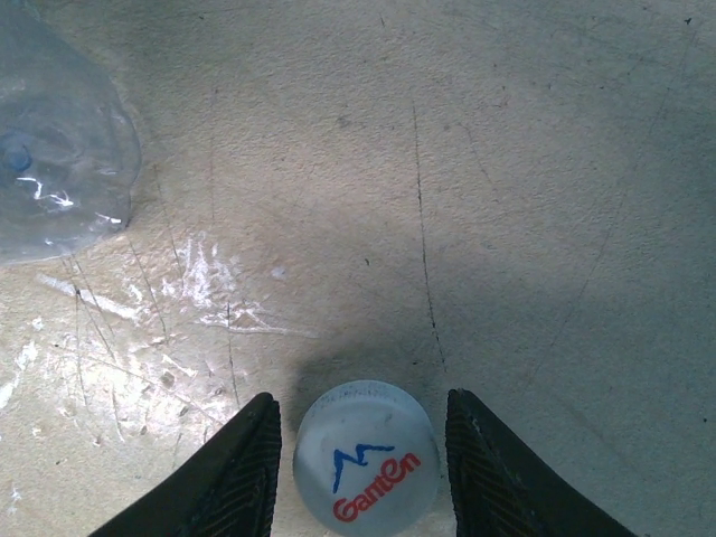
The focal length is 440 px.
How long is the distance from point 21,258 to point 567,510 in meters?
0.123

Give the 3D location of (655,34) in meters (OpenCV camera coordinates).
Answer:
(0.069, -0.054, 0.101)

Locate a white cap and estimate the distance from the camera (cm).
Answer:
(365, 453), 9.2 cm

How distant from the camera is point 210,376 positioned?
105 mm

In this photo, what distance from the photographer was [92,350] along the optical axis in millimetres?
105

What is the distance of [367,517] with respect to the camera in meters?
0.092

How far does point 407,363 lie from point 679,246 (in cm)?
7.0

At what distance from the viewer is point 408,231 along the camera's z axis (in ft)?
0.339

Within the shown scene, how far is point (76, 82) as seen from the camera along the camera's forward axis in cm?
10.4

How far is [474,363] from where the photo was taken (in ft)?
0.340

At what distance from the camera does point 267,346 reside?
0.342 ft

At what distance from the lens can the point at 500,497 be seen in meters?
0.062

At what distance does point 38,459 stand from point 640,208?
157mm

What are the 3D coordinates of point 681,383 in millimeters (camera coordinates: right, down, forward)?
(77, 28, 103)

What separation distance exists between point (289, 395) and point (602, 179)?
9.0 centimetres
